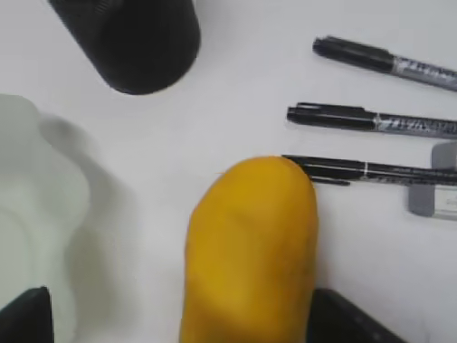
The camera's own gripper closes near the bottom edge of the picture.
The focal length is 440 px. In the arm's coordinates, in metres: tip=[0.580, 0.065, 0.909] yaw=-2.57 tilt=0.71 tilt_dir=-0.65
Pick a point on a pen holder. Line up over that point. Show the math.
Pen holder: at (136, 41)
Going straight down, the gripper lands at: (225, 334)
Offset right in the picture ≈ -0.049 m
Offset up in the picture ≈ 0.164 m
Picture right, in the arm's axes = (cos(yaw), sin(yaw)) = (cos(-2.57), sin(-2.57)) = (-0.841, -0.541)
Picture up, in the arm's axes = (-sin(yaw), cos(yaw)) = (0.541, -0.841)
Move = offset right · picture right + offset up · picture up = -0.049 · (-0.841, -0.541) + 0.164 · (0.541, -0.841) = (0.130, -0.111) m
New position = tip + move = (0.580, 0.065) + (0.130, -0.111) = (0.710, -0.046) m
Distance to move = √(0.130² + (-0.111)²) = 0.171 m
Lined up before the move (within 0.02 m)? 0.171 ≥ 0.02, so no
